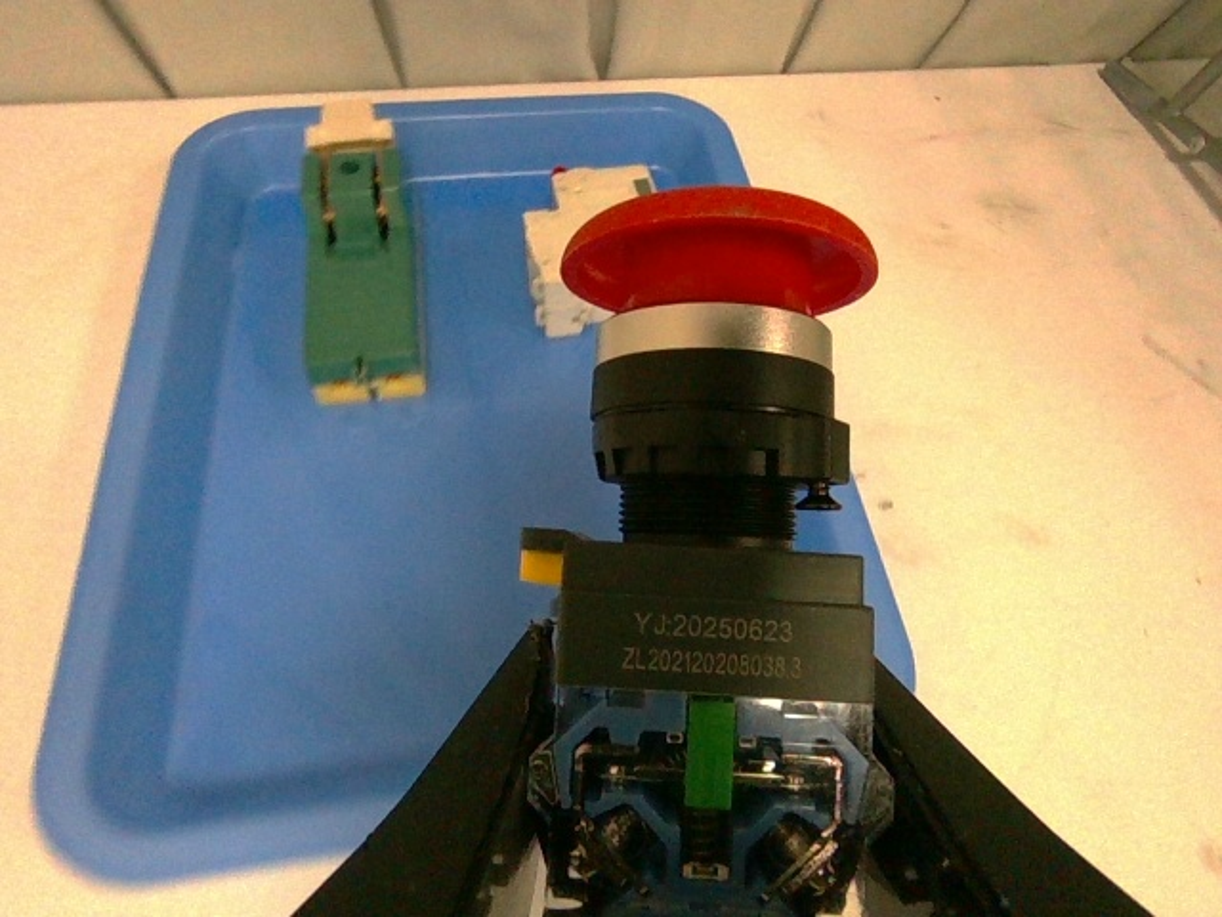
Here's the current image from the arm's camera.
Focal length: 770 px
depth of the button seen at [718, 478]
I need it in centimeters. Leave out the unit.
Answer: 7.7
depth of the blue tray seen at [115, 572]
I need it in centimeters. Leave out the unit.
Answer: 23.4
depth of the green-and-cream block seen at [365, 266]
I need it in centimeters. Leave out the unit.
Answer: 30.5
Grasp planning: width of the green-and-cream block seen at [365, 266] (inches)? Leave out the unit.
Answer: 1.6
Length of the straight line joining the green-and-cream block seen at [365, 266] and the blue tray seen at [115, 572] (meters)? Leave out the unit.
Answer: 0.144
